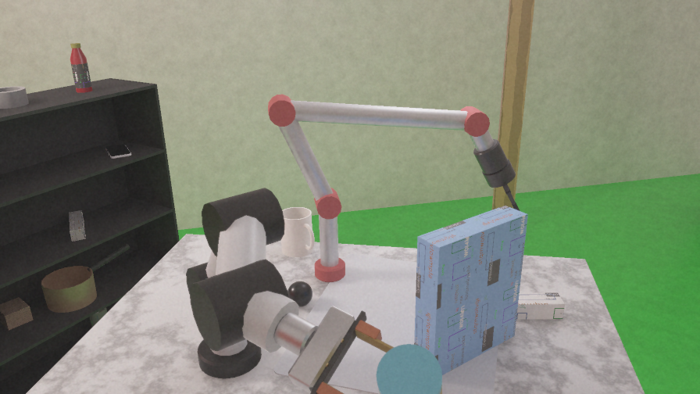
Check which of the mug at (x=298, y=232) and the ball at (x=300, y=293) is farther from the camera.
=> mug
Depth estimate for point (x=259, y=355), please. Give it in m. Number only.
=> 1.1
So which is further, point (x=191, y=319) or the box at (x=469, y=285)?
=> point (x=191, y=319)
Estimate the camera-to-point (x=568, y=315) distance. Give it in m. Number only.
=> 1.2
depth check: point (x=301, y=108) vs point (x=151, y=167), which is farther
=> point (x=151, y=167)
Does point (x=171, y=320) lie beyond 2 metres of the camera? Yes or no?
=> no
